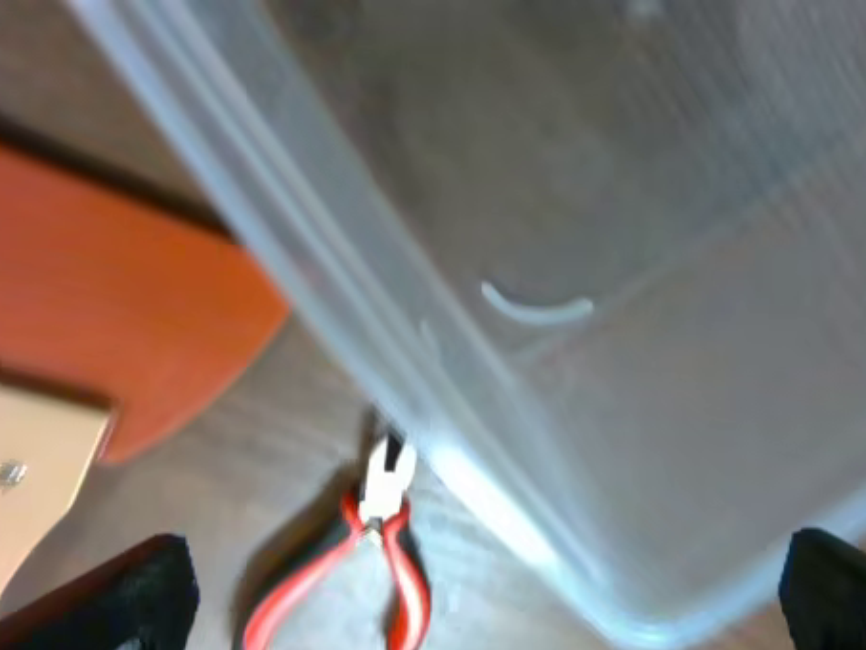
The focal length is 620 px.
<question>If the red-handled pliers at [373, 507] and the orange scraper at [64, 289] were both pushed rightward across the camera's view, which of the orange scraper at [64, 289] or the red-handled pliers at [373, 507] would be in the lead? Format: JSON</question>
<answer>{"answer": "the red-handled pliers"}</answer>
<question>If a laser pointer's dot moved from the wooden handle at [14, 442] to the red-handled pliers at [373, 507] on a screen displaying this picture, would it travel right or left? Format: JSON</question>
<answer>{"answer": "right"}</answer>
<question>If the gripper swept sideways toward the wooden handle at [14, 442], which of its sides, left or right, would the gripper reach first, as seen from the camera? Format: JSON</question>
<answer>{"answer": "right"}</answer>
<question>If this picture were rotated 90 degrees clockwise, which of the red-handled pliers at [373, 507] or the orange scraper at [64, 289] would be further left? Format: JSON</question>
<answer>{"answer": "the red-handled pliers"}</answer>
